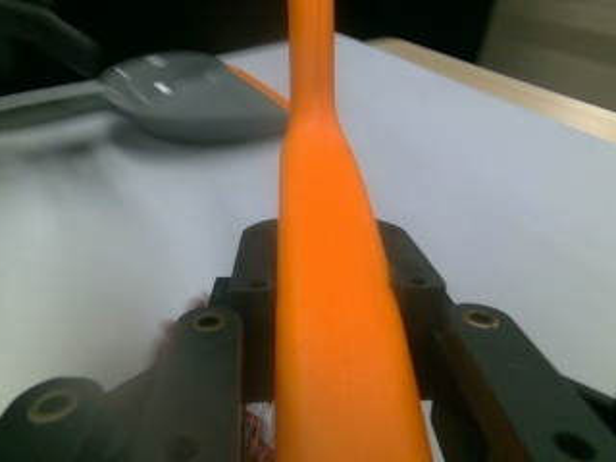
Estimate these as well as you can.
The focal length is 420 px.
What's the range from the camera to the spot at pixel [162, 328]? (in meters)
0.186 meters
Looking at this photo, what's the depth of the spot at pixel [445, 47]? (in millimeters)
1189 millimeters
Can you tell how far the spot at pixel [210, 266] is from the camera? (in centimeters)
21.8 centimeters
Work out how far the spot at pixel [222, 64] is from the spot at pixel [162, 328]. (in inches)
13.2 inches
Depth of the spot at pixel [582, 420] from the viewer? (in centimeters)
5.0 centimeters
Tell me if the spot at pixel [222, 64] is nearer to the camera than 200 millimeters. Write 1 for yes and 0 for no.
0
